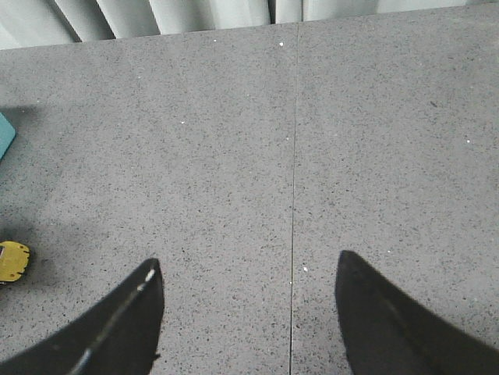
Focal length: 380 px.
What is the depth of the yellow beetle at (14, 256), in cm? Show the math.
Real size ≈ 4.2 cm
Edges: (14, 242), (14, 280)
Size in pixels = 280 - 242 = 38 px
Depth = focal length * real size / size in pixels = 380 * 4.2 / 38 = 42.0 cm
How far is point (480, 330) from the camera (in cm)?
32.9
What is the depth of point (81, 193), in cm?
48.7
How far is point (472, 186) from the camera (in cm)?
40.4
